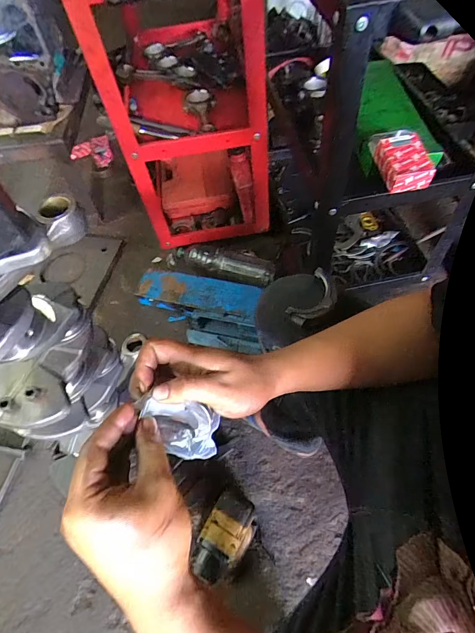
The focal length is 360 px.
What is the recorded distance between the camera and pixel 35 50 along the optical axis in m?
0.952

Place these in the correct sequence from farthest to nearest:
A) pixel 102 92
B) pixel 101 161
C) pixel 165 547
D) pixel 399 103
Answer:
pixel 101 161, pixel 399 103, pixel 102 92, pixel 165 547

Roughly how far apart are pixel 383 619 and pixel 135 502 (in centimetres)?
25.2

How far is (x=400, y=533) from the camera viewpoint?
368mm

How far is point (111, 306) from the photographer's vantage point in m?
1.091

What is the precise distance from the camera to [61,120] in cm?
104.5

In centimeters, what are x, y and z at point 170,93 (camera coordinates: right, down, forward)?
(-18.8, -62.5, 102.3)

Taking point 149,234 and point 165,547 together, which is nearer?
point 165,547

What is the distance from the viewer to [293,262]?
1.075 m

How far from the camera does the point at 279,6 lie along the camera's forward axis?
1.730 metres

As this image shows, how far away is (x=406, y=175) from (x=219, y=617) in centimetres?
71.9

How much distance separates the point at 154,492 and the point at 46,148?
109.5 centimetres

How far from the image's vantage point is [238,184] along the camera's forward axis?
105.9 centimetres

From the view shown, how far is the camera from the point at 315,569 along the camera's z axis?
28.21 inches

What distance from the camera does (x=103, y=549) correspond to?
24.0cm

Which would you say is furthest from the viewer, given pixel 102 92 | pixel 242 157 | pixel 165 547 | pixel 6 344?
pixel 242 157

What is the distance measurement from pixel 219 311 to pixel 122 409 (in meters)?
0.731

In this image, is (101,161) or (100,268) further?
(101,161)

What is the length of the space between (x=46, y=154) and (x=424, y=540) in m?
1.219

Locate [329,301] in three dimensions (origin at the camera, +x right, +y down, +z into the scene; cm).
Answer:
(10.9, -1.8, 42.9)

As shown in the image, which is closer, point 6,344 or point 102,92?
point 6,344

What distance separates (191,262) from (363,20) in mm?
739

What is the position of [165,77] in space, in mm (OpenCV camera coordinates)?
(-200, -670, 1022)
